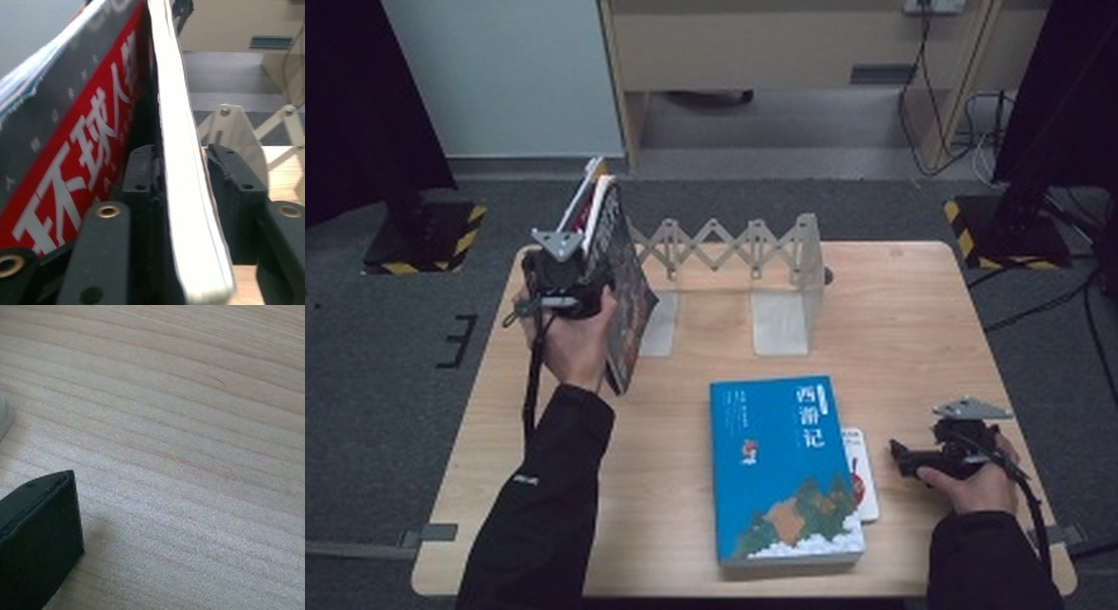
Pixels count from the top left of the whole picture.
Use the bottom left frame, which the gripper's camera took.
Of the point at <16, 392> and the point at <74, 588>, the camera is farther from the point at <16, 392>.
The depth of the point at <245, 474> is 10 cm.
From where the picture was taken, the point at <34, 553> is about 7 cm away.
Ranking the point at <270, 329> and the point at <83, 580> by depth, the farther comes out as the point at <270, 329>.
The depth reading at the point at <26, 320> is 15 cm.
